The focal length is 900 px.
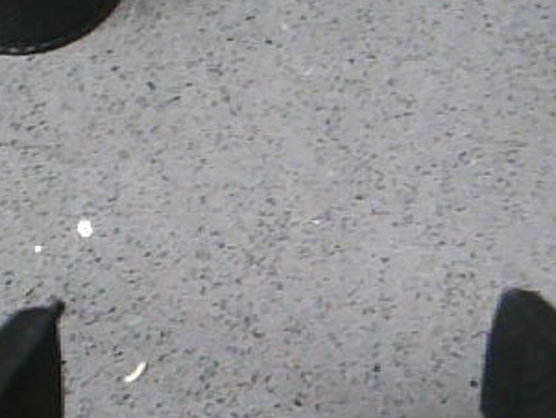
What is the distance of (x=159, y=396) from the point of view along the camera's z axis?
0.984ft

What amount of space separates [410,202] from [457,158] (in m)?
0.024

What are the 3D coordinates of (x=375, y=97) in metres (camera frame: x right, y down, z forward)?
(0.037, -0.042, 0.338)

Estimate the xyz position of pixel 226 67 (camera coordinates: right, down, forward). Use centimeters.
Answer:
(-2.0, -5.5, 35.0)

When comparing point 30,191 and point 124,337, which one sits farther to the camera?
point 30,191

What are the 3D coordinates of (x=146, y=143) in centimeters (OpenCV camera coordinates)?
(-4.9, -2.5, 33.9)

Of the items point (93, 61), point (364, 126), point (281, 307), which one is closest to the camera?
point (281, 307)

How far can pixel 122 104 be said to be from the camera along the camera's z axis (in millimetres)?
348

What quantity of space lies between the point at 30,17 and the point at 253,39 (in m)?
0.087

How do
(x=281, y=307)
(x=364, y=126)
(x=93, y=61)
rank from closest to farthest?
(x=281, y=307) < (x=364, y=126) < (x=93, y=61)

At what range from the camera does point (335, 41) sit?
35.0 cm

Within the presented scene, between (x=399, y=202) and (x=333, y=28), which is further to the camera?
(x=333, y=28)

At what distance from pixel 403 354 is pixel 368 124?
8.6cm

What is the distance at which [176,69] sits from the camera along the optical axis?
1.155 feet

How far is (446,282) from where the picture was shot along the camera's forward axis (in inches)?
12.05

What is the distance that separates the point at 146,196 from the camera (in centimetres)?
33.0

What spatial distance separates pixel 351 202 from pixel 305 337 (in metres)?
0.051

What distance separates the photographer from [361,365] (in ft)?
0.976

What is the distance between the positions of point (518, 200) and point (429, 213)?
0.101ft

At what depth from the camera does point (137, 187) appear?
33.2 cm

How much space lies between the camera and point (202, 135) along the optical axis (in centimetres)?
33.9

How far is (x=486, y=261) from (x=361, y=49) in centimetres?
9.7

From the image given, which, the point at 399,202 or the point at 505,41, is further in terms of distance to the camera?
the point at 505,41
